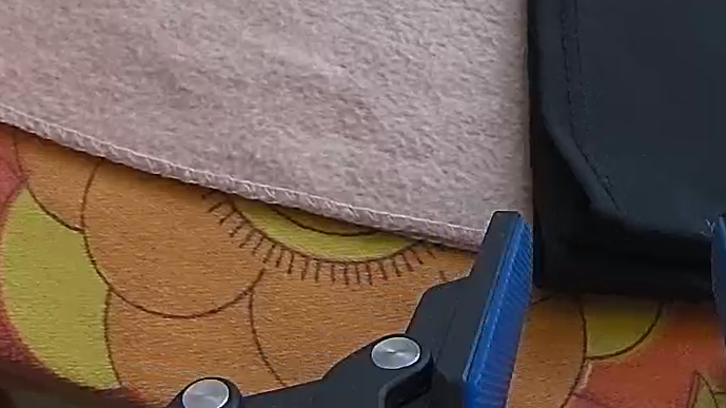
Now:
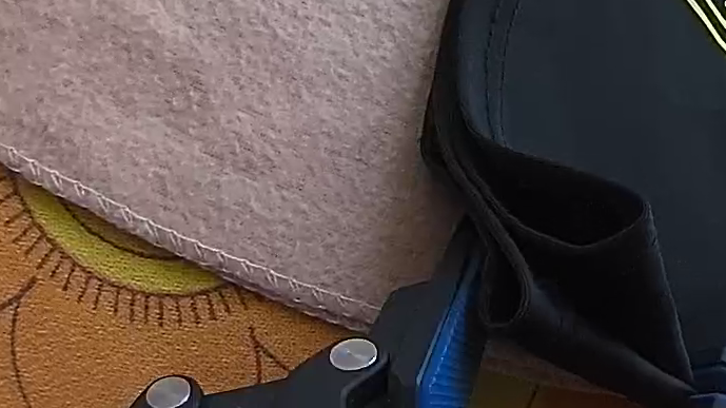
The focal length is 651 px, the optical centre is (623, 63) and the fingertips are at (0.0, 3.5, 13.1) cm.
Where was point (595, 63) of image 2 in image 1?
[648, 34]
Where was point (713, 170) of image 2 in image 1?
out of view
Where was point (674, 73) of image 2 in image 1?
[712, 31]
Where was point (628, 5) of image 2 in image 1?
out of view
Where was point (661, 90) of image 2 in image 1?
[704, 45]
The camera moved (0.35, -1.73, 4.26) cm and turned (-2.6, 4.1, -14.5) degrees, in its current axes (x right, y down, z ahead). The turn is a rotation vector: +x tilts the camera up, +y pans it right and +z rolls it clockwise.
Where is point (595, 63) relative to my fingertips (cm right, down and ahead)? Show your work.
Match in image 1: (648, 34)
Lens distortion: small
With the camera's turn undone = (648, 34) rotated by (2.6, -4.1, 14.5) degrees = (612, 6)
Disparity in y = 6 - 63 = -57 px
Pixels from centre = 6 - 63 = -57 px
Depth = (focal length * move down - pixels from centre * move ahead) / disparity = (651 * (-1.73) - (-57) * 4.26) / (-57) = (-1126.23 - (-242.82)) / (-57) = -883.41 / (-57) = 15.5 cm
Right of the camera = (x - centre x) * depth / focal length = (595 - 623) * 15.5 / 651 = -0.7 cm
Down from the camera = (y - centre y) * depth / focal length = (63 - 63) * 15.5 / 651 = 0.0 cm
From the fingertips = (right, down, depth) - fingertips = (-0.7, 0.0, 15.5) - (0.0, 3.5, 13.1) = (-0.7, -3.5, 2.4) cm
Between the fingers? no
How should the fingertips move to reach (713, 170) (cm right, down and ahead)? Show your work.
Match in image 1: out of view, so can't triangulate
Depth ≈ 17.4 cm
Right of the camera = (x - centre x) * depth / focal length = (713 - 623) * 17.4 / 651 = 2.4 cm
Down from the camera = (y - centre y) * depth / focal length = (170 - 63) * 17.4 / 651 = 2.9 cm
From the fingertips = (right, down, depth) - fingertips = (2.4, 2.9, 17.4) - (0.0, 3.5, 13.1) = (2.4, -0.6, 4.3) cm
Between the fingers? no
